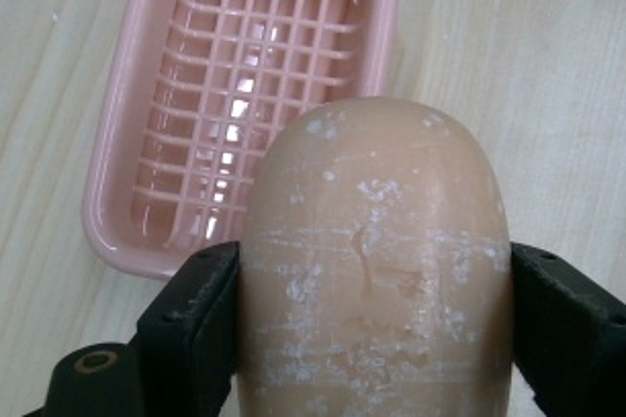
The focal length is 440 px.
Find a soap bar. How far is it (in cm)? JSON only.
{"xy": [375, 287], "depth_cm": 7.4}
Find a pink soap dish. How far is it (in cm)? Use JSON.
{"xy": [228, 66], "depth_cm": 16.2}
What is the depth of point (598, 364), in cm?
6.6
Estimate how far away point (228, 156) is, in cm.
15.8
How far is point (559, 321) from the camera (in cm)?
7.4
